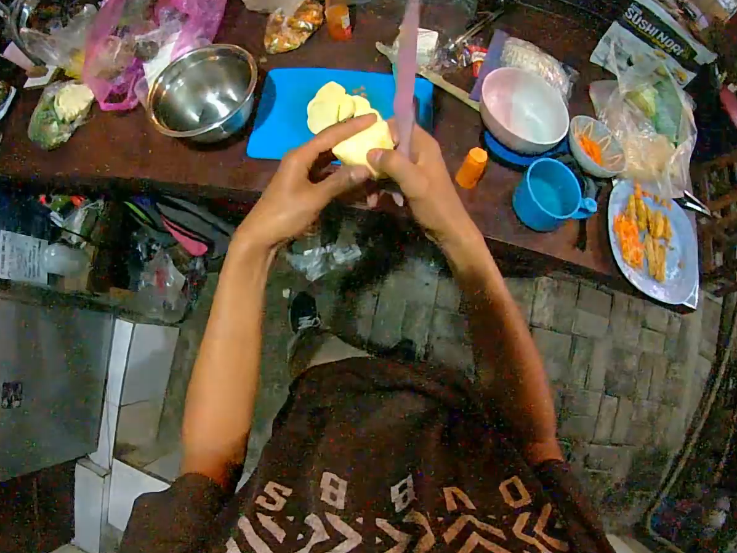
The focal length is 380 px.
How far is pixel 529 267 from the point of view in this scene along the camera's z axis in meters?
1.619

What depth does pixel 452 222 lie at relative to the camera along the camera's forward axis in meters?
0.341

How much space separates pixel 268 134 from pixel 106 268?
0.931m

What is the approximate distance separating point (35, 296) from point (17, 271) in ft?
0.360

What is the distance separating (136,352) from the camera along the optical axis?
1.135 m

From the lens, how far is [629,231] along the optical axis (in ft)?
1.858

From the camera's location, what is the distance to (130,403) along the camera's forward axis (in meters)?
1.091

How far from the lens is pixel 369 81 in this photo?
620 millimetres

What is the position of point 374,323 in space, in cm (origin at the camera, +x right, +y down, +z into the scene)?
(2.5, 18.3, 146.7)

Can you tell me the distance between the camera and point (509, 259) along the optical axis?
1.585 metres

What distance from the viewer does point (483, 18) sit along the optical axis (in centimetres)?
60.8

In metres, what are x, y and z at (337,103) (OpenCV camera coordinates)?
(-0.038, -0.274, 0.557)

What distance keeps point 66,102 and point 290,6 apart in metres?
0.521

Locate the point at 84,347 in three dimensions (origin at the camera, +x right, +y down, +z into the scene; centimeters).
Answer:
(-94.0, 22.8, 99.2)

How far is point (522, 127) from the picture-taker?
1.879 ft
